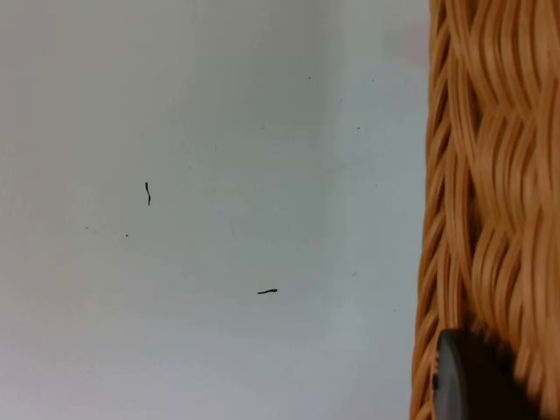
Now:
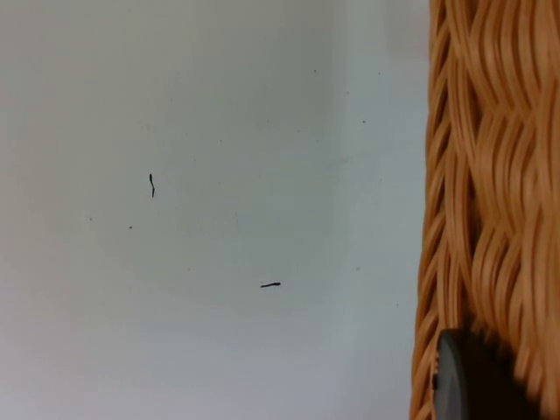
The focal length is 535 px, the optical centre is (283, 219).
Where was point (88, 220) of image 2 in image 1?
[85, 228]
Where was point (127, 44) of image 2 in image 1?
[122, 53]
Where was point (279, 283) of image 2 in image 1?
[276, 290]
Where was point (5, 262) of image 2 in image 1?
[2, 271]
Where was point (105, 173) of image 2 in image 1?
[101, 181]
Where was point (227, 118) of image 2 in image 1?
[223, 125]
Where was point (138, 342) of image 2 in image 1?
[135, 349]
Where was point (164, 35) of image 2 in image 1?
[160, 44]
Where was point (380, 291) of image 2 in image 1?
[377, 297]
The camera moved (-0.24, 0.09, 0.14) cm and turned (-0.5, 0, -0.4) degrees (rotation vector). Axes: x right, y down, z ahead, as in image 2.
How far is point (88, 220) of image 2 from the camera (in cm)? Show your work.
Match in image 1: (85, 228)
Lens distortion: small
With the camera's turn undone = (85, 228) rotated by (0.5, 0, 0.4) degrees = (85, 222)
Shift in x = 85 − 88 = -3 px, too small to triangulate
Depth ≈ 30.2 cm
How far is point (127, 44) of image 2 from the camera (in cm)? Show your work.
Match in image 1: (122, 53)
Lens distortion: small
With the camera's turn undone = (122, 53) rotated by (0.5, 0, 0.4) degrees = (123, 47)
Shift in x = 123 − 127 = -4 px, too small to triangulate
Depth ≈ 29.9 cm
